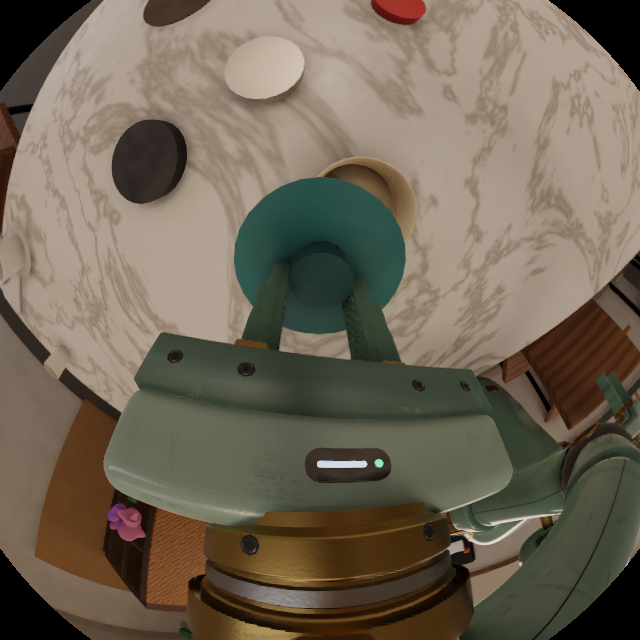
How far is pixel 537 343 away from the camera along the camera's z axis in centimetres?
60.6

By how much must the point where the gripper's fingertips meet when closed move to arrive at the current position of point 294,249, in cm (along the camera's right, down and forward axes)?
(-1.3, -1.8, -1.4)

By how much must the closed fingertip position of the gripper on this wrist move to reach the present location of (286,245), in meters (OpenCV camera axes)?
(-0.018, -0.020, -0.016)

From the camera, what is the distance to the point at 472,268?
0.932ft

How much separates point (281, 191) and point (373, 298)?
3.60 inches

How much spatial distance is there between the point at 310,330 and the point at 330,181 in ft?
0.34

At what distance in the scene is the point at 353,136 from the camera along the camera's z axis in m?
0.19

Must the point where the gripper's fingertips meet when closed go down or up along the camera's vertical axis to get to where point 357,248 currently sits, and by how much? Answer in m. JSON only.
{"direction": "up", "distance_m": 0.019}

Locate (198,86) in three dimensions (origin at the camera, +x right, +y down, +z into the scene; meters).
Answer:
(-0.127, -0.244, 0.137)

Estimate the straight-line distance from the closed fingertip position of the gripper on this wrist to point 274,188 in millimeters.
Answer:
144

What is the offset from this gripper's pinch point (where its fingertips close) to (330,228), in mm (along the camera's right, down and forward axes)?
(8, -28, -22)

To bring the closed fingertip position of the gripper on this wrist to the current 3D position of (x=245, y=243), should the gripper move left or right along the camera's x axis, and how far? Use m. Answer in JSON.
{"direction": "left", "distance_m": 0.043}

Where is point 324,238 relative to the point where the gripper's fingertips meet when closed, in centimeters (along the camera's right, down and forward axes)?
(0.5, -2.3, -1.8)

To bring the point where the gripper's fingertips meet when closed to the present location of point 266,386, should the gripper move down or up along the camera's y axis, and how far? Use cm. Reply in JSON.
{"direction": "down", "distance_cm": 4.1}

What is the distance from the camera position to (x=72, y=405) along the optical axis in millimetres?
1906

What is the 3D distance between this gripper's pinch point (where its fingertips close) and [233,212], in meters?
0.16

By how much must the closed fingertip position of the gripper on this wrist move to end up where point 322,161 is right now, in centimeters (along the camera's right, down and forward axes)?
(0.5, -13.9, 5.5)

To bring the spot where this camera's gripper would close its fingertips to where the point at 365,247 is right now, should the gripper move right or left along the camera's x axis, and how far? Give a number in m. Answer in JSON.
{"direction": "right", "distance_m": 0.029}

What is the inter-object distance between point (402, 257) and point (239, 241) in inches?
3.98

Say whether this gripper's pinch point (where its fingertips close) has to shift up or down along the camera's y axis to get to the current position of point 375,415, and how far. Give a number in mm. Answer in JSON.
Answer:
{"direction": "down", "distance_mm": 48}
